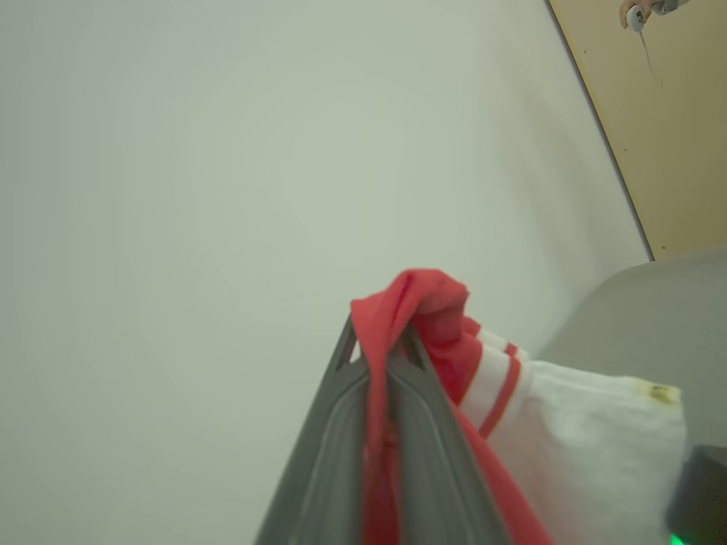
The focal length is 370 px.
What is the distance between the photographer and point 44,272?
0.429m

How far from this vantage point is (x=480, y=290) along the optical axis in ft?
2.646

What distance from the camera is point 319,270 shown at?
2.031ft

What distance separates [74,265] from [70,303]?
0.148 feet

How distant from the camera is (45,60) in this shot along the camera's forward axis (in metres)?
0.461

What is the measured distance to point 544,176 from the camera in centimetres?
102.1

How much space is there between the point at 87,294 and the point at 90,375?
0.094 meters

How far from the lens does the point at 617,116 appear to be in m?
1.145

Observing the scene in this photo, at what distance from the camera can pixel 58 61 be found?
0.469m

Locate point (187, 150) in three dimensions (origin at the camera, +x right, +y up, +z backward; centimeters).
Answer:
(-25.4, 17.7, -54.1)

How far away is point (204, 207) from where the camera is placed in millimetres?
541

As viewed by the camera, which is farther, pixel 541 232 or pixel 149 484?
pixel 541 232

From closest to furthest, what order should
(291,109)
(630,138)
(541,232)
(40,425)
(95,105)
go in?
(40,425), (95,105), (291,109), (541,232), (630,138)

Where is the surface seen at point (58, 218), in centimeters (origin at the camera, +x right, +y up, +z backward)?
(-36.2, 6.4, -44.5)

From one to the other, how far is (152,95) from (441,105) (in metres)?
0.613

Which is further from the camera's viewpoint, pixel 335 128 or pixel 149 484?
pixel 335 128

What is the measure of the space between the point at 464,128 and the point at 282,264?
595 millimetres

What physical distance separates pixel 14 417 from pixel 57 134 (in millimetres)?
331

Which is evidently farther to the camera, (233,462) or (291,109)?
(291,109)

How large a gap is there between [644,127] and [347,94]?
40.40 inches

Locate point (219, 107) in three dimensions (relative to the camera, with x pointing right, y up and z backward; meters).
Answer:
(-0.223, 0.258, -0.578)

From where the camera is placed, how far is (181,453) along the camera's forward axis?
0.465m

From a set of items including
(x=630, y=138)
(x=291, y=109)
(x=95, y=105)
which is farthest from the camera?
(x=630, y=138)
